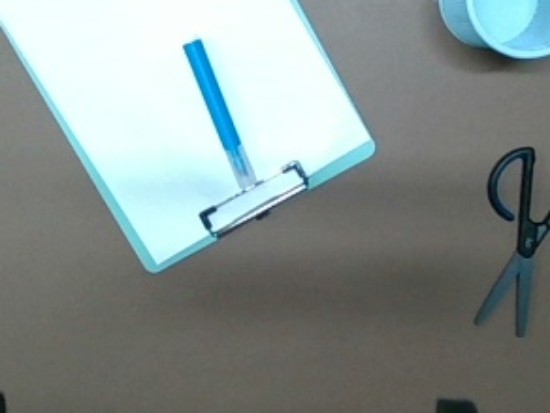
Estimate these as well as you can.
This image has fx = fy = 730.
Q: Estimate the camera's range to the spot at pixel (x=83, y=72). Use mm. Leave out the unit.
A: 597
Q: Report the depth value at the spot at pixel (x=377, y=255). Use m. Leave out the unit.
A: 0.630
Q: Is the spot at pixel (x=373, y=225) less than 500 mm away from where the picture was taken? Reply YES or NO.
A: NO
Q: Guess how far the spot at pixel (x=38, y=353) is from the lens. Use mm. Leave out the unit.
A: 652
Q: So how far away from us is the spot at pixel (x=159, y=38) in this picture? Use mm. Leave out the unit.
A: 590
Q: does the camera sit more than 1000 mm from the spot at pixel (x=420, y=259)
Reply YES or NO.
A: NO
